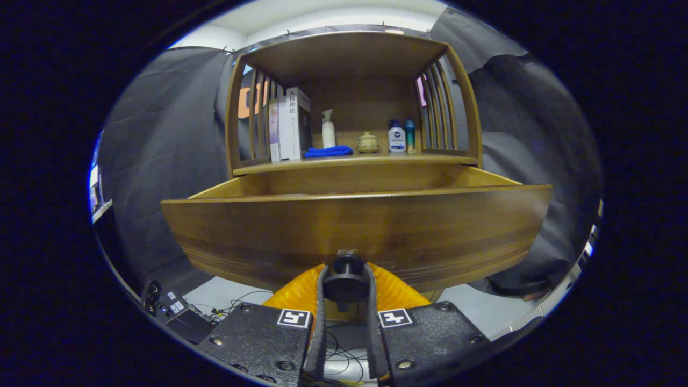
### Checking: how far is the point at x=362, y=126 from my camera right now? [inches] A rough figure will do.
The point at x=362, y=126 has a depth from the camera of 23 in.

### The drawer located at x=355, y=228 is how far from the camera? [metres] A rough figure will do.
The camera sees the drawer located at x=355, y=228 at a depth of 0.14 m.

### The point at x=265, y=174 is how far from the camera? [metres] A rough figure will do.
Along the camera's viewing axis, the point at x=265, y=174 is 0.38 m out.

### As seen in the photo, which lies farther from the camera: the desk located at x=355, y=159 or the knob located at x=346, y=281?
Given the desk located at x=355, y=159 and the knob located at x=346, y=281, the farther one from the lens is the desk.

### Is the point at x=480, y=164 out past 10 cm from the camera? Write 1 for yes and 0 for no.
1

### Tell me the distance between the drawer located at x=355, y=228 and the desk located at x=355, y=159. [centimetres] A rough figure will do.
Measured in 3D, the distance from the drawer located at x=355, y=228 to the desk located at x=355, y=159 is 19 cm.

